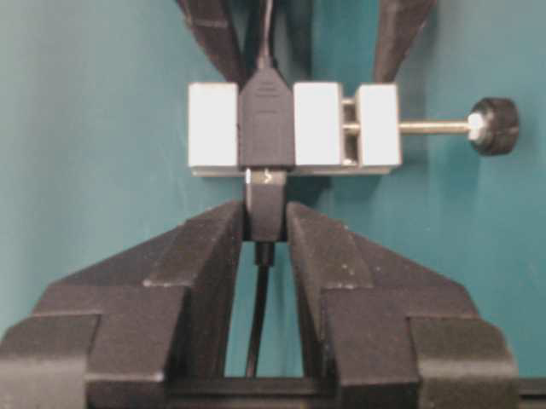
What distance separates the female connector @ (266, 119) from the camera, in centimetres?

16.3 cm

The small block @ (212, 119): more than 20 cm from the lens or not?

nope

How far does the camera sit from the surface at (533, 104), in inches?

7.7 in

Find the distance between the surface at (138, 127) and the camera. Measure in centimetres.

18.9 cm

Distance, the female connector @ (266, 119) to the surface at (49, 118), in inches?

3.1 in

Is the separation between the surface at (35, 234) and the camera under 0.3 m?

yep

